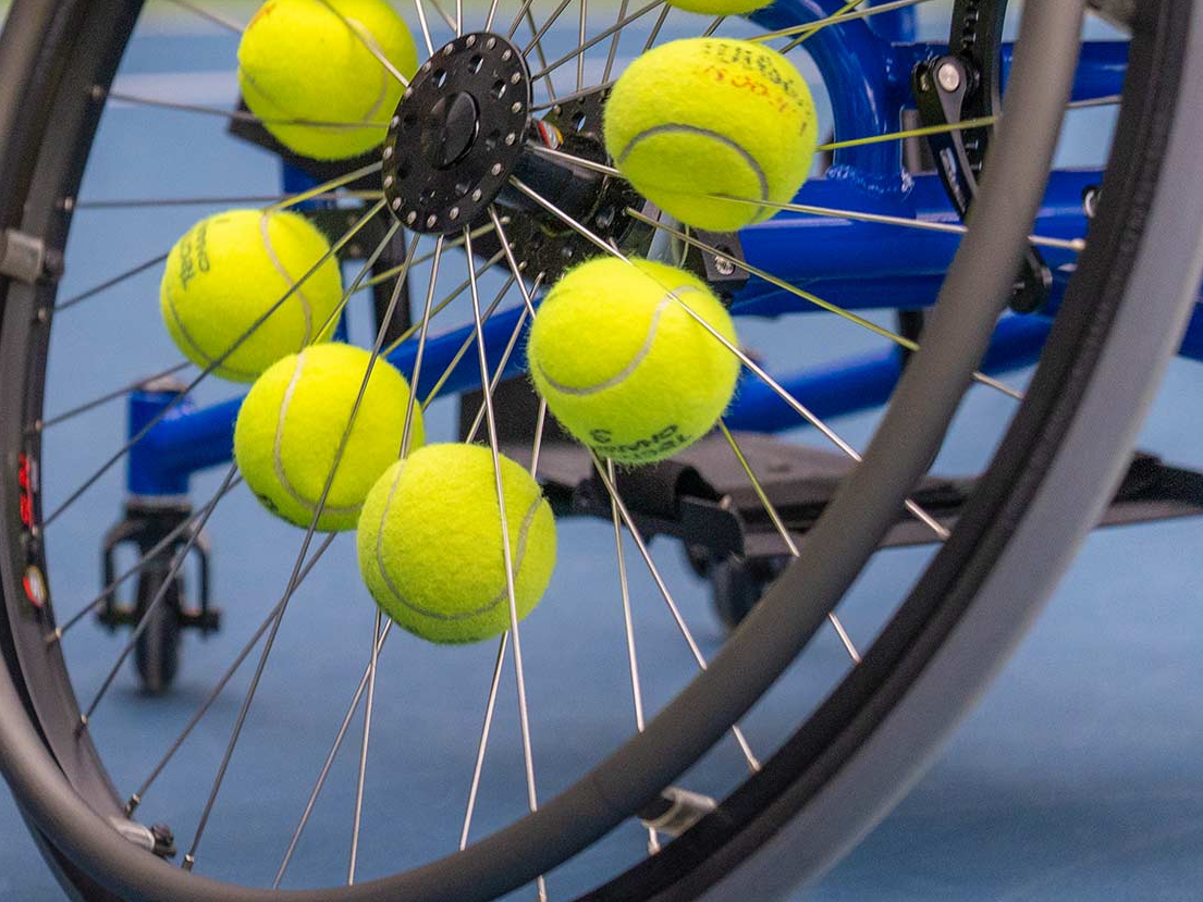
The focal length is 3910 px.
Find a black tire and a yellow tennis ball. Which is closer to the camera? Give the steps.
Black tire: at (1001, 506), depth ≈ 108.7 cm
Yellow tennis ball: at (456, 541), depth ≈ 129.2 cm
Compare the depths: 108.7 < 129.2
Answer: black tire
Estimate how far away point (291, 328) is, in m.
1.41
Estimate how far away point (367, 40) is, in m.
1.40
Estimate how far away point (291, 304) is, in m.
1.41
